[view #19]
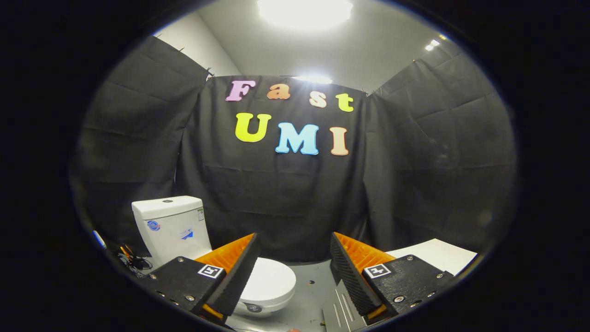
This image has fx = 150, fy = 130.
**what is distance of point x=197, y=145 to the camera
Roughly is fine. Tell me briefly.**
I'd estimate 1.1 metres.

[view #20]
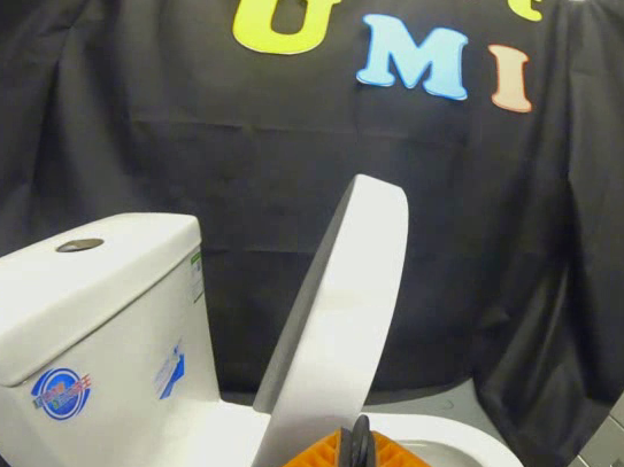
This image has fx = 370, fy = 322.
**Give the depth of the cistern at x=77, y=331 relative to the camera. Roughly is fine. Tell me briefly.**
That's 0.2 metres.

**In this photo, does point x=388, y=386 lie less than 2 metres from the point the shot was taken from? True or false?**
true

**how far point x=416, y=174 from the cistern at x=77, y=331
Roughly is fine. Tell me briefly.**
Approximately 1.0 metres.

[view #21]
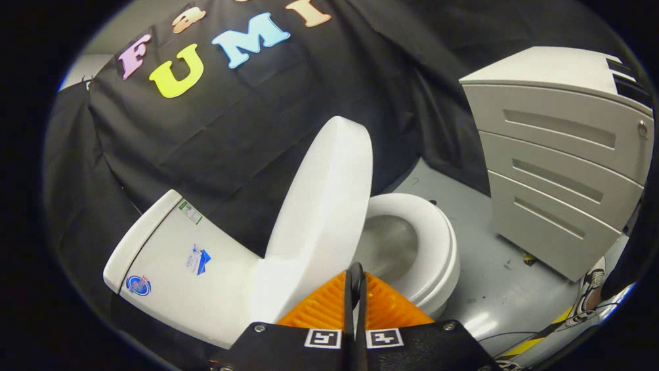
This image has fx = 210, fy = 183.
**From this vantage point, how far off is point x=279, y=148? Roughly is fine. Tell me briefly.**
Somewhere near 1.0 metres.

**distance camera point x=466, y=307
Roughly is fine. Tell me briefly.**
About 0.4 metres.

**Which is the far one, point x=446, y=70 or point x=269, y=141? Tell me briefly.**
Point x=269, y=141 is further away.

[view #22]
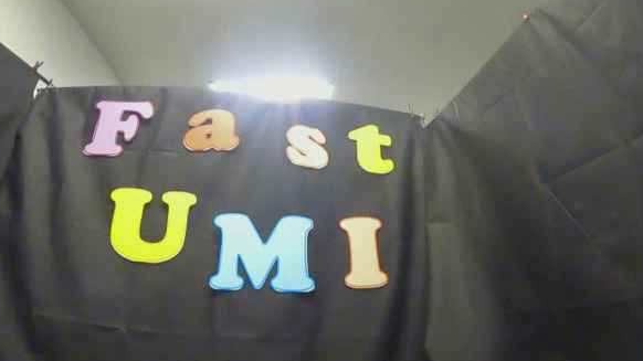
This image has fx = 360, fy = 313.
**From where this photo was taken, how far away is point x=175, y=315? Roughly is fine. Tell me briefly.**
Approximately 1.0 metres.

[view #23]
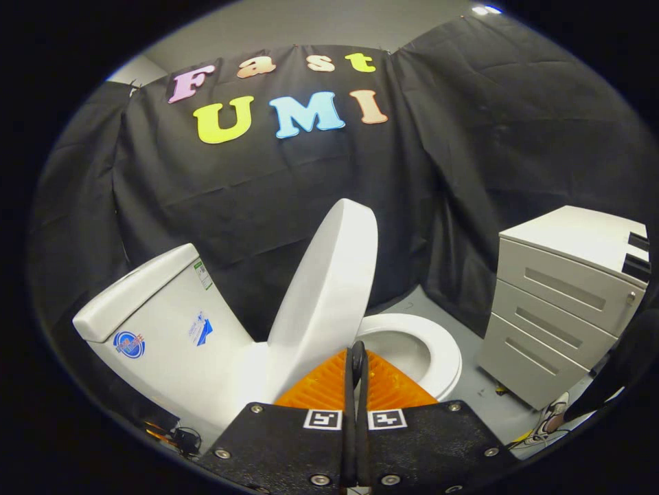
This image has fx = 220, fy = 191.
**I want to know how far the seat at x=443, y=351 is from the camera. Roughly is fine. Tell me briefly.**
Roughly 0.3 metres from the viewpoint.

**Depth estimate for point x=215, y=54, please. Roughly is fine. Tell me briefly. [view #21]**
0.8 metres from the camera.

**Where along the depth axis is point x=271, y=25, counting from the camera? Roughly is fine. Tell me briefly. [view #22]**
About 2.4 metres from the camera.

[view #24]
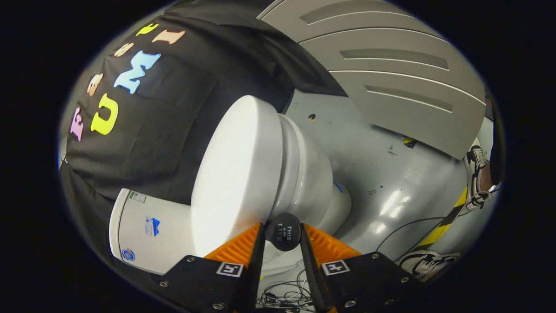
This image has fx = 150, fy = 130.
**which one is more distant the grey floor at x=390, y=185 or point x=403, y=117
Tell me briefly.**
the grey floor at x=390, y=185

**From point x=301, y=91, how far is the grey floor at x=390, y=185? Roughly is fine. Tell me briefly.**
My estimate is 1.1 metres.

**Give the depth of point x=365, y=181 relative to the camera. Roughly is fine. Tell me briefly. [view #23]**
The depth is 1.1 metres.

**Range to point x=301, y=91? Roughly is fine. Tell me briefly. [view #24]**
The depth is 1.2 metres.

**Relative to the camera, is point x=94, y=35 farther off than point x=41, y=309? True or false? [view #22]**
true

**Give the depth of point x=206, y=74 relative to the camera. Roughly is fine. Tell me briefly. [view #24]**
It's about 0.8 metres away.

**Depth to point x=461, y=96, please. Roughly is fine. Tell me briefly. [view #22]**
Looks like 1.3 metres.

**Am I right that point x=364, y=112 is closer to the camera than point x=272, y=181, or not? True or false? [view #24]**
false

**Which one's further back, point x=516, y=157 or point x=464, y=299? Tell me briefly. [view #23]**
point x=464, y=299

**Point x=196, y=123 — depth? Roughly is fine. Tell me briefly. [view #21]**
It's 0.9 metres away.

